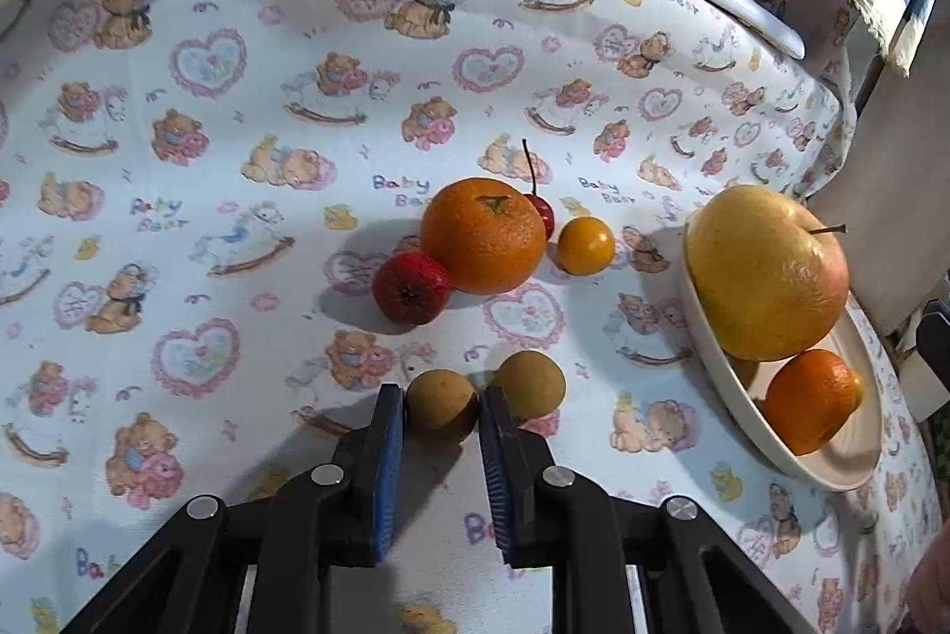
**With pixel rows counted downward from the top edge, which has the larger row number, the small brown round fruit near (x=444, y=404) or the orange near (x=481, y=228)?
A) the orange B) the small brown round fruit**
B) the small brown round fruit

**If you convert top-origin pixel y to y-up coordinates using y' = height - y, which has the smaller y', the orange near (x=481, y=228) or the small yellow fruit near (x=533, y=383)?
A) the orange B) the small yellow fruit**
B) the small yellow fruit

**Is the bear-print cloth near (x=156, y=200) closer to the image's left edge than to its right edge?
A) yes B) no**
A) yes

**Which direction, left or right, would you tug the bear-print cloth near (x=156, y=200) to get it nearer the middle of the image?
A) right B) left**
A) right

